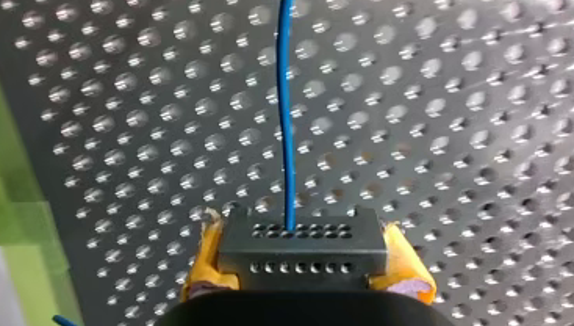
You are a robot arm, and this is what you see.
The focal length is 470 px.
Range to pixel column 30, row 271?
approximately 302 mm
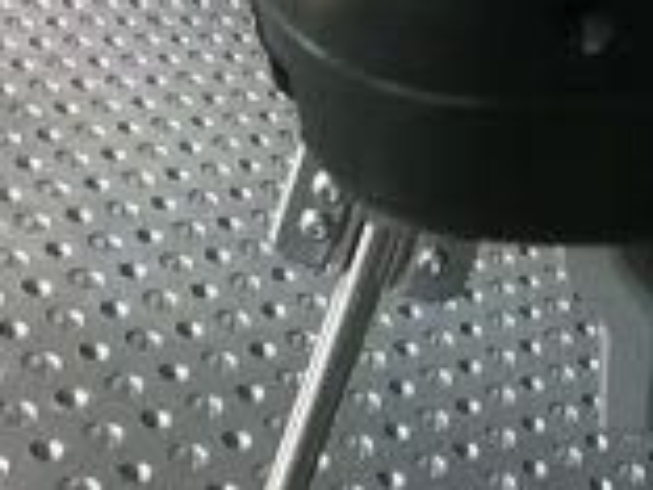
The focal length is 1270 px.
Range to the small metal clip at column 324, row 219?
approximately 204 mm
